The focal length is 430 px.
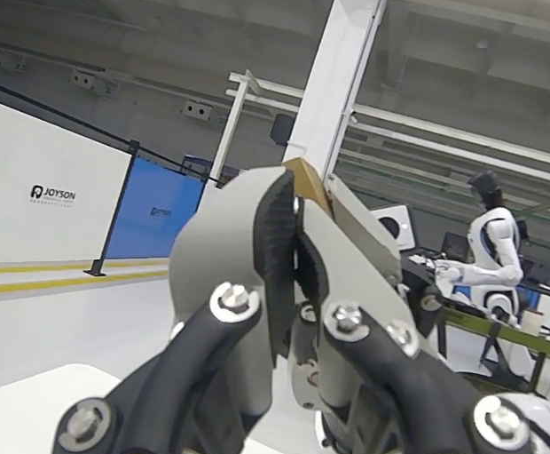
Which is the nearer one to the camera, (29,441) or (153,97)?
(29,441)

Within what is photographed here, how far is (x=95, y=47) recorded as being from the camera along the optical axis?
10.033 metres

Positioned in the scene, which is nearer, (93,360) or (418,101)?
(93,360)

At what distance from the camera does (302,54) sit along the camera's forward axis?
9.088 metres

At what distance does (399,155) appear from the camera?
871.8cm

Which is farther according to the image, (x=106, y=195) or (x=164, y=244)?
(x=164, y=244)

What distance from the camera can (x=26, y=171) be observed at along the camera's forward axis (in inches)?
105.14

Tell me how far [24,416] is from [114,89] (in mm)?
10668

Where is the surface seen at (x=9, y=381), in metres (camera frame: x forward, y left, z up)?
(1.730, 1.046, -0.608)

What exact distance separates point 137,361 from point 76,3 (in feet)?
34.221

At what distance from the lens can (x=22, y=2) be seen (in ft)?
34.173

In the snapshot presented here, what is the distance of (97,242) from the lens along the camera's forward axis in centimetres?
357.4

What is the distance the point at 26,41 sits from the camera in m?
10.378

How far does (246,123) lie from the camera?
9.186 metres

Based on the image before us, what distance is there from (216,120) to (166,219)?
5493mm

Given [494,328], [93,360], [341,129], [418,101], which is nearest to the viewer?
[494,328]

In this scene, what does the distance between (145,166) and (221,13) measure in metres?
6.830

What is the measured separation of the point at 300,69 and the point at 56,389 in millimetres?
9268

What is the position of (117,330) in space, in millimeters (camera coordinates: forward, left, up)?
(2593, 929, -607)

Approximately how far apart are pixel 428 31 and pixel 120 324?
8426 mm

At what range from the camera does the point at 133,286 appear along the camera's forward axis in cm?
358.0

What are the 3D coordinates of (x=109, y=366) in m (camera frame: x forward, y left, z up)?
(2.138, 0.804, -0.677)

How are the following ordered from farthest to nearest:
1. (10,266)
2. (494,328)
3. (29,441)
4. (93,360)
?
1. (10,266)
2. (93,360)
3. (494,328)
4. (29,441)
